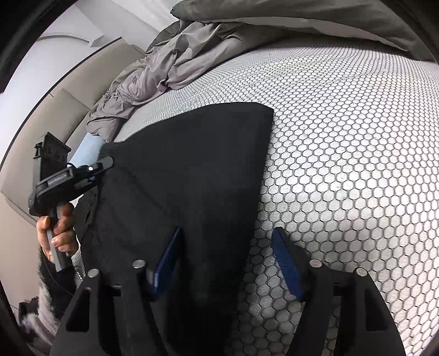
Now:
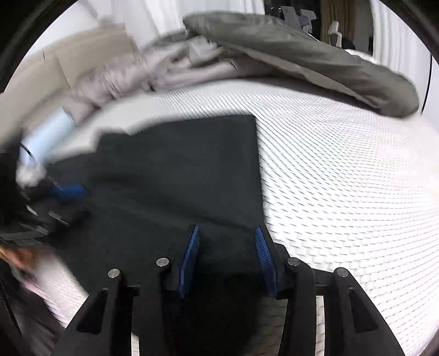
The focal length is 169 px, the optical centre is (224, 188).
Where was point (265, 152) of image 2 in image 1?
[283, 132]
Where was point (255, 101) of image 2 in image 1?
[269, 70]
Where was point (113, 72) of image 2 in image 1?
[125, 83]
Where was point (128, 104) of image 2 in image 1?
[150, 108]
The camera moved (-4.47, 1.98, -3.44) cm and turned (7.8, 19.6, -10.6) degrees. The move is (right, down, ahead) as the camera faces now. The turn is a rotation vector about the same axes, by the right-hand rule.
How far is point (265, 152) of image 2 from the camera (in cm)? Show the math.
In image 1: (283, 132)
Lens distortion: too large to triangulate
Depth ≈ 22.0 cm
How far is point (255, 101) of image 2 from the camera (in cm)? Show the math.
In image 1: (269, 70)
Lens distortion: too large to triangulate
Depth ≈ 35.2 cm
